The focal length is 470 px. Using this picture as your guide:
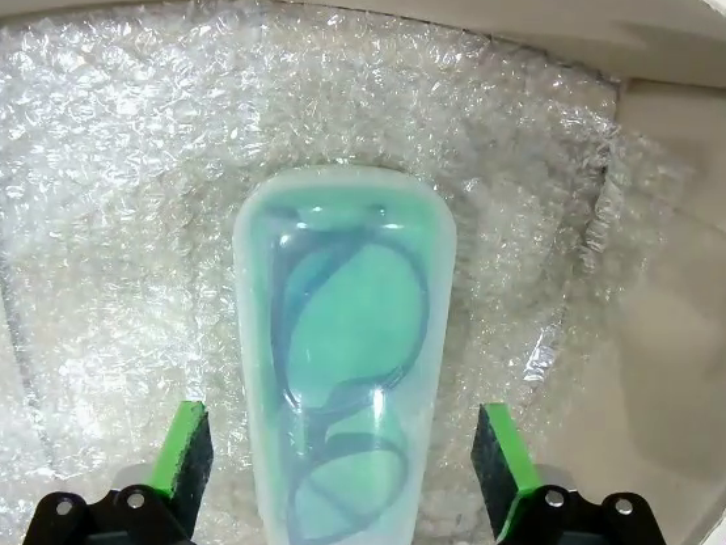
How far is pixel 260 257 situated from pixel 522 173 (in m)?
0.084

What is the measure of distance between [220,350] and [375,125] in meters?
0.091

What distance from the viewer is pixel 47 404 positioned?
16.0 centimetres

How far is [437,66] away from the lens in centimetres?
13.0

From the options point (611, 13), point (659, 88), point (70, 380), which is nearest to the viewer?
point (611, 13)

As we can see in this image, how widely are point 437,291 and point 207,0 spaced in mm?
109

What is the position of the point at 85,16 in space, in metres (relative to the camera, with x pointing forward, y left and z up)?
(0.112, 0.084, 0.079)

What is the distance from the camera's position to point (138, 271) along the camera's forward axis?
14.5 cm

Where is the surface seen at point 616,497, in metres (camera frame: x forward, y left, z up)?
(0.087, -0.057, -0.049)

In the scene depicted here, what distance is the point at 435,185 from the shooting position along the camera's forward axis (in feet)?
0.467

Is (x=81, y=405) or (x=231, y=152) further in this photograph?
(x=81, y=405)

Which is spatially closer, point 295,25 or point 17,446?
point 295,25

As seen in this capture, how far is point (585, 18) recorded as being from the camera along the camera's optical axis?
8.4cm

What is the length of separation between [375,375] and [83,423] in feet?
0.409

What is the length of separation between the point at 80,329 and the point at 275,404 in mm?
79

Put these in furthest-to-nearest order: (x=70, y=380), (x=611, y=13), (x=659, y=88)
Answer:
(x=70, y=380) > (x=659, y=88) > (x=611, y=13)

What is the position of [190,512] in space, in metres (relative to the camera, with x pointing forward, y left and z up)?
(0.100, 0.042, -0.058)

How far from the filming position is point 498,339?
161mm

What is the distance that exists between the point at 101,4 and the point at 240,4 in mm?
44

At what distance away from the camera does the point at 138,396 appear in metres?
0.162

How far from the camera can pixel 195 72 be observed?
0.125 m

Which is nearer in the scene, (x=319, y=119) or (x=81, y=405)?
(x=319, y=119)

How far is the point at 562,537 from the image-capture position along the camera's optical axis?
8.3 centimetres
